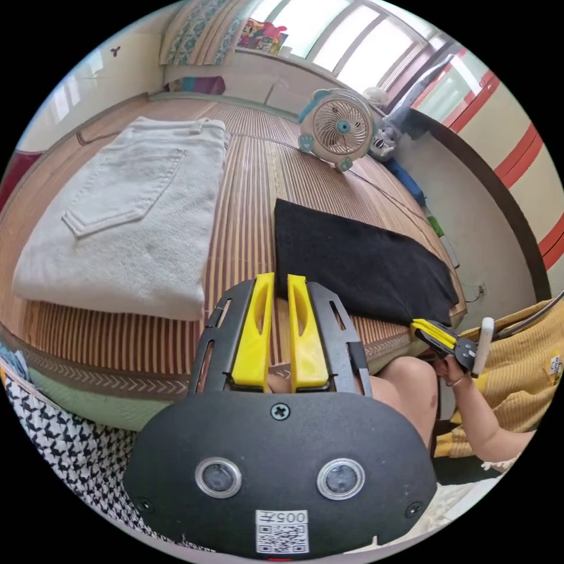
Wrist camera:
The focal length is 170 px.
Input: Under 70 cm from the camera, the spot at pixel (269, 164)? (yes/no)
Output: Yes.
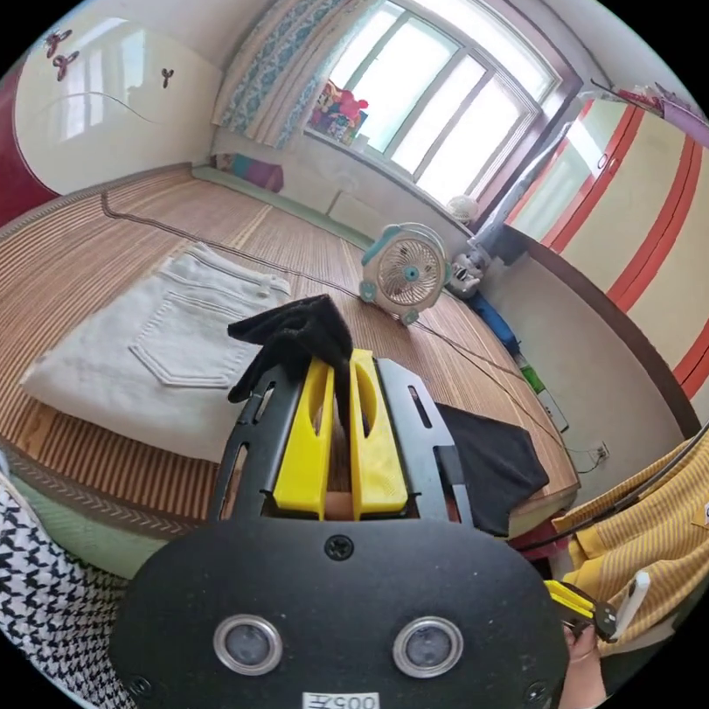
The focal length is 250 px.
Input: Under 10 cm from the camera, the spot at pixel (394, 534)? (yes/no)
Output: Yes.
